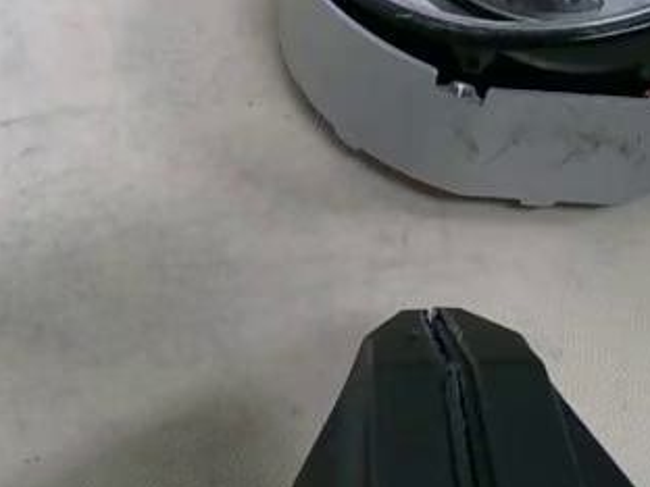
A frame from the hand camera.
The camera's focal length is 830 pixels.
Prompt: How far into the scene is the surface at (x=267, y=146), counting from the camera? (in meters) Digits only.
Response: 0.147

Prompt: Does the surface at (x=532, y=304) sit beyond the 0.2 m mark from the camera? (Y/N)
Response: N

Prompt: Of the surface at (x=186, y=485) and the surface at (x=507, y=259), which lies nearer to the camera?
Response: surface at (x=186, y=485)

